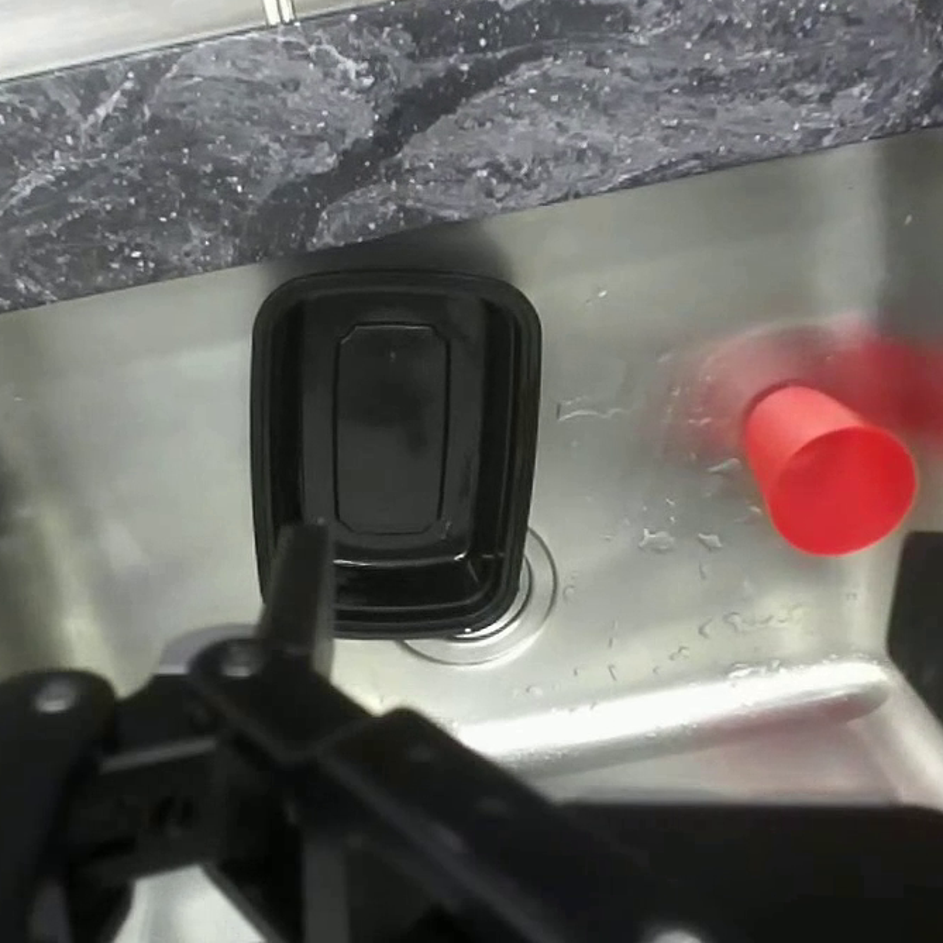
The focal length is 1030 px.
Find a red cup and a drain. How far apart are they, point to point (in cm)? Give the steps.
Red cup: pixel (826, 470), depth ≈ 53.0 cm
Drain: pixel (541, 606), depth ≈ 66.4 cm
Offset in the image plane ≈ 16.0 cm
Depth offset = 66.4 - 53.0 = 13.4 cm
Total distance = sqrt(offset in the image plane^2 + depth offset^2) = sqrt(16.0^2 + 13.4^2) = 20.9 cm
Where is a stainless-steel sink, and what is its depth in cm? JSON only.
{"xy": [120, 479], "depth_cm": 61.2}
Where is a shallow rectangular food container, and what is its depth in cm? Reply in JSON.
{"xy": [396, 422], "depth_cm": 60.4}
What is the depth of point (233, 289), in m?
0.564
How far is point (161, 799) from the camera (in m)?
0.113
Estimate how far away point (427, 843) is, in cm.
8.2
